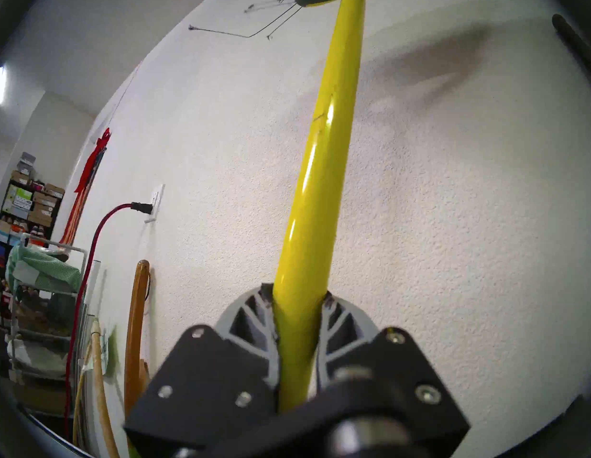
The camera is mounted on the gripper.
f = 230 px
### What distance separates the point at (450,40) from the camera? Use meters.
Around 0.308m

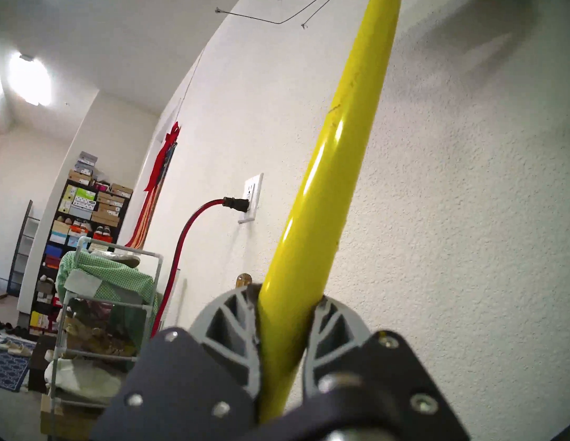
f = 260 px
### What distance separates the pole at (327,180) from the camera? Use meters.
Around 0.111m

